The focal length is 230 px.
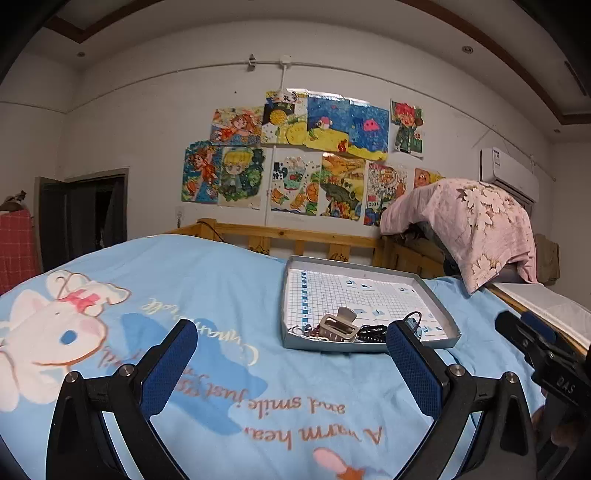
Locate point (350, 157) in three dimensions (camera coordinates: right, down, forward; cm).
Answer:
(32.5, -56.6, 116.7)

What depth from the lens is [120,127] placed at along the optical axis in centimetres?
109.0

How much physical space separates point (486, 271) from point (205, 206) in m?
1.348

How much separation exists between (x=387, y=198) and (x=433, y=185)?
50.7cm

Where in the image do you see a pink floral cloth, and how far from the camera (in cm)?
(477,222), 50.8 cm

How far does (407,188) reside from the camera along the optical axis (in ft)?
3.946

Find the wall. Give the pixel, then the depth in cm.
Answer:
(345, 68), 101.8 cm

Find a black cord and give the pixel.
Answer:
(371, 330)

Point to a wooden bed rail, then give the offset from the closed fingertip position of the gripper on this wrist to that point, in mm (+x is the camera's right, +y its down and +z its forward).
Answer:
[295, 235], offset (17, -153, 1105)

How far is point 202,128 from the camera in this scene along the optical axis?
112.5cm

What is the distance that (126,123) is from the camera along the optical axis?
1086mm

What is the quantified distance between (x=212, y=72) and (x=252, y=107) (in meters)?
0.423

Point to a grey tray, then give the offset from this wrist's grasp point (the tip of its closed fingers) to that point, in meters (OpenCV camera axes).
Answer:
(291, 283), offset (-0.001, 0.020, 0.344)

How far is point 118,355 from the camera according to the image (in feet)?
0.574

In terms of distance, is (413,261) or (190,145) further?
(190,145)

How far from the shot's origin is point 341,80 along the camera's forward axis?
1.045 meters

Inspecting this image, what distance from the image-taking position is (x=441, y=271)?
0.738 meters

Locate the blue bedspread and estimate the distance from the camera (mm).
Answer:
[184,295], 324 mm

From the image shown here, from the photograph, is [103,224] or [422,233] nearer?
[422,233]

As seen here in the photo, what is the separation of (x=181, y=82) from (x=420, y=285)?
169.6cm

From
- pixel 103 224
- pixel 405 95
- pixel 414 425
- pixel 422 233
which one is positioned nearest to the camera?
pixel 414 425

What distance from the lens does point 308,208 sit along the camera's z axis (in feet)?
4.074

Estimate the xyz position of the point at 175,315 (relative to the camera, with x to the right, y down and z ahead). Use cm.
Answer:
(-16.5, 8.1, 28.3)
